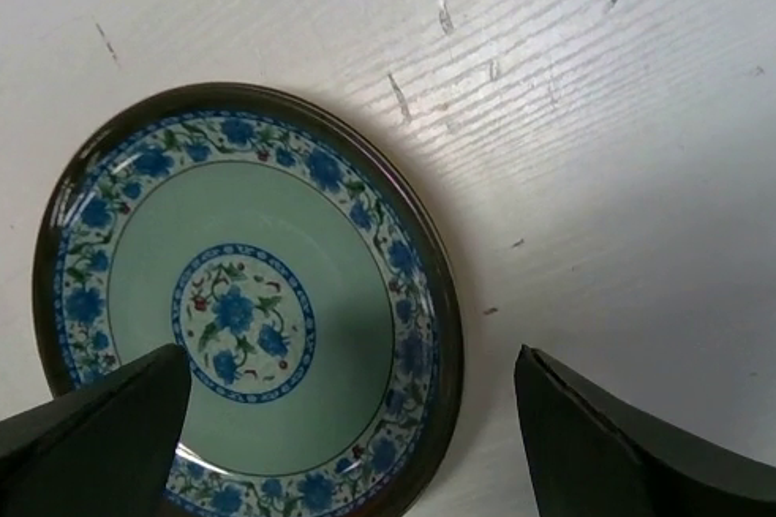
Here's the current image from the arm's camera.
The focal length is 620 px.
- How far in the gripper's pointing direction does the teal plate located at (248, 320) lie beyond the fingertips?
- approx. 0.039 metres
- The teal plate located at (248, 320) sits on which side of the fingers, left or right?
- left
